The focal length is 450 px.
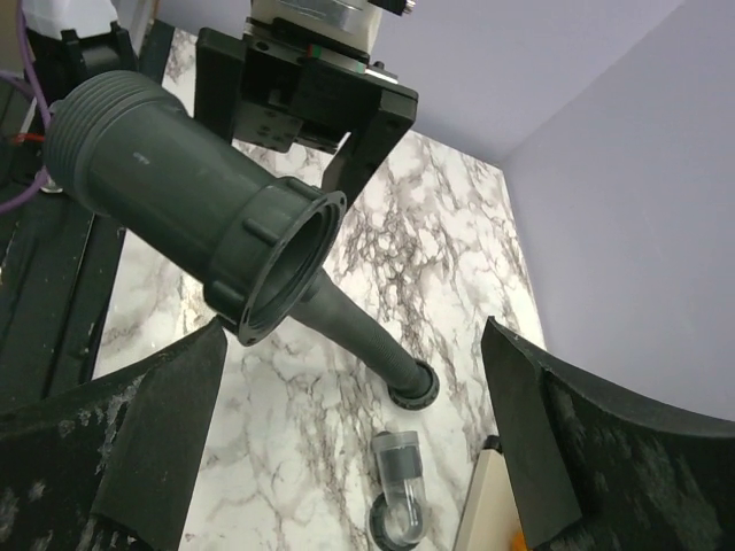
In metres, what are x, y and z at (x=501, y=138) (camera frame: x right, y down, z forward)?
(0.288, -0.308, 0.990)

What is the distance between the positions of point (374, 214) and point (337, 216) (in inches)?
22.39

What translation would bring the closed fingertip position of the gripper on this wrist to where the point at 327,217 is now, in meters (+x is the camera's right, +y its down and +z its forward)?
(-0.010, -0.043, 0.026)

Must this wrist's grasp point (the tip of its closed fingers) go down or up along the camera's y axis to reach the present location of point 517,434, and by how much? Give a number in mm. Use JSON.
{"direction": "down", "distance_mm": 21}

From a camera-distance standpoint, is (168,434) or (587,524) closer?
(587,524)

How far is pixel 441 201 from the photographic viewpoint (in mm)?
856

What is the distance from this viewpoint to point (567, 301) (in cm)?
83.2

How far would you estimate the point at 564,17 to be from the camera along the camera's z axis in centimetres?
74.7

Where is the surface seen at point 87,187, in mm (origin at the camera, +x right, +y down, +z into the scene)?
(-103, -33, 163)

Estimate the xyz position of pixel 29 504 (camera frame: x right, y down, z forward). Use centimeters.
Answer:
(-4.9, 3.3, 6.4)

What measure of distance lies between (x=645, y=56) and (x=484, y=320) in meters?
0.547

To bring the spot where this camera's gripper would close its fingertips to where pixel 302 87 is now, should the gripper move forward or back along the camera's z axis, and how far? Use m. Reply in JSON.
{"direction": "forward", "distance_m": 0.086}

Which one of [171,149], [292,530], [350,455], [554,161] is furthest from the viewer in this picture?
[554,161]

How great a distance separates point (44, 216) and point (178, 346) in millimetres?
466

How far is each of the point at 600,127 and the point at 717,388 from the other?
49.5 cm

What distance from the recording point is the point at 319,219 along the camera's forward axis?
171 mm

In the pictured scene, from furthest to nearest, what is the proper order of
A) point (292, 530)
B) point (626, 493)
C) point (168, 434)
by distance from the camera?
point (292, 530), point (168, 434), point (626, 493)

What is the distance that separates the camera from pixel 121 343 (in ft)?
1.519

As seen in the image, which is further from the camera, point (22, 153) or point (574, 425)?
point (22, 153)

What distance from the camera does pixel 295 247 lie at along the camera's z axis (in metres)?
0.175

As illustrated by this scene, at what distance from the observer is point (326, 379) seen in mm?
570

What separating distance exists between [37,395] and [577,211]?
0.857 meters

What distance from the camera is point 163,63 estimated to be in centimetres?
64.9

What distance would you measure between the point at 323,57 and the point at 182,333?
0.378 metres

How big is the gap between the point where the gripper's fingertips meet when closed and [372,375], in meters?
0.472

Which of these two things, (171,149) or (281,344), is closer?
(171,149)

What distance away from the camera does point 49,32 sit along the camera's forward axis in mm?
401
